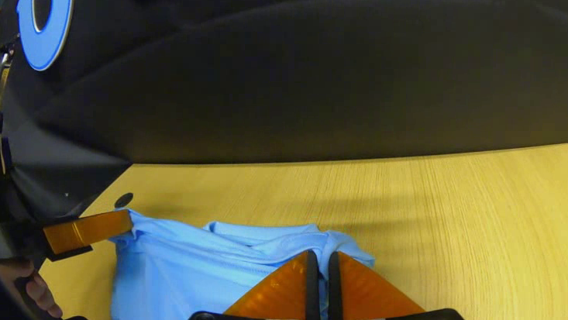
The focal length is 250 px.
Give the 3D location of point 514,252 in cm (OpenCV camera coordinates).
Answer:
(20.7, 10.6, 13.9)

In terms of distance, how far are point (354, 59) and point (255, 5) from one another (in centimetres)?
11.0

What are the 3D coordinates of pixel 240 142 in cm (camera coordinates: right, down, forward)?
(-6.5, -2.8, 36.7)

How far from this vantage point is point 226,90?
278 mm

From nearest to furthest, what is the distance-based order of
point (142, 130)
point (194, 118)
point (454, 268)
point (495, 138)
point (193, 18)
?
1. point (454, 268)
2. point (193, 18)
3. point (495, 138)
4. point (194, 118)
5. point (142, 130)

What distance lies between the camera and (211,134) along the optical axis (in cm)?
36.3

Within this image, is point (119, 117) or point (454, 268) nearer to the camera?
point (454, 268)

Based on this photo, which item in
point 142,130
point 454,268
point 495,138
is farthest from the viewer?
point 142,130

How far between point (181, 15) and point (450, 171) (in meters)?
0.37

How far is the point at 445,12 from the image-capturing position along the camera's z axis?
0.14 metres

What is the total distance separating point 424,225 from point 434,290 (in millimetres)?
81

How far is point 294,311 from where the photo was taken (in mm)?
78

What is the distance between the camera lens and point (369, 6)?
162mm

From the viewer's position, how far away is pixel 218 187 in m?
0.38

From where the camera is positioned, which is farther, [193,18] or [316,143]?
[316,143]

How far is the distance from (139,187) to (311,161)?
36.1 cm

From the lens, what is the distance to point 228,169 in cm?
41.9

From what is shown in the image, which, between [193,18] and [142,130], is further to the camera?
[142,130]

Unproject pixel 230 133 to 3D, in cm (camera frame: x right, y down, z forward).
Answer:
(-7.7, -4.2, 35.1)

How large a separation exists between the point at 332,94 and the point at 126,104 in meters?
0.32

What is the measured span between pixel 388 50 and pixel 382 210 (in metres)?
0.19

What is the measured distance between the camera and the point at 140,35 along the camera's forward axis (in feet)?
0.73

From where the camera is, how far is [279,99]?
275mm
